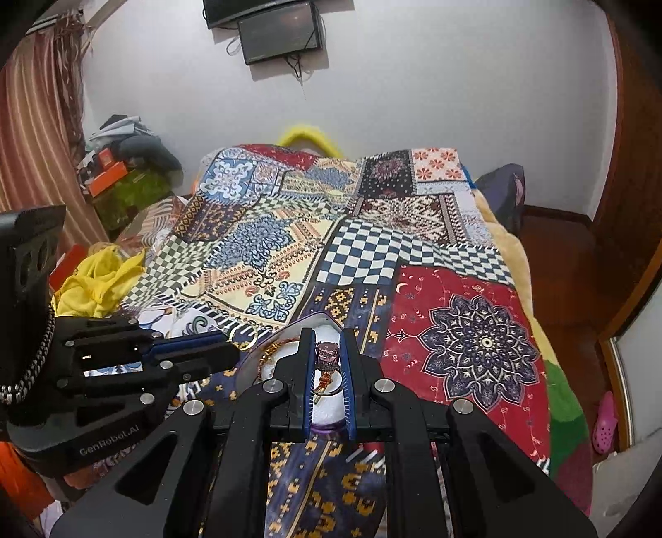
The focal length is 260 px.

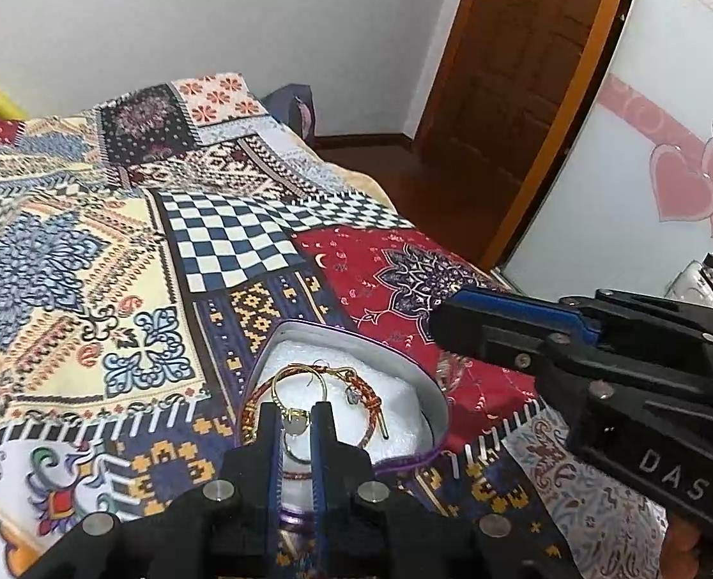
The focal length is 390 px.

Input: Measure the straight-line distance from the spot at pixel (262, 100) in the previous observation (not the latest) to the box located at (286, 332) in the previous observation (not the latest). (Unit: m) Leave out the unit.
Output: 1.374
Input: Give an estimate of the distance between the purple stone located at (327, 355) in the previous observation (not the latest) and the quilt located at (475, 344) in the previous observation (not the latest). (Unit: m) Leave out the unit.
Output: 0.139
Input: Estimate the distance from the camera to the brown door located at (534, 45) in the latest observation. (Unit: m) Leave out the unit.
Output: 1.367
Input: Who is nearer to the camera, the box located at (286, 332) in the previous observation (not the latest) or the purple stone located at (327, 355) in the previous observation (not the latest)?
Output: purple stone
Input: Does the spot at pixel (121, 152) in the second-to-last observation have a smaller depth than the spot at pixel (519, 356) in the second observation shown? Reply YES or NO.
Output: NO.
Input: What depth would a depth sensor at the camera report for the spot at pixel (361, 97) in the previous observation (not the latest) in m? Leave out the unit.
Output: 1.043
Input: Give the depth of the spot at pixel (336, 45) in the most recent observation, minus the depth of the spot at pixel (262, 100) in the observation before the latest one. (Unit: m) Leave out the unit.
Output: 0.322
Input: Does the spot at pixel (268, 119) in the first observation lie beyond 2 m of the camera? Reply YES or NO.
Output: NO.
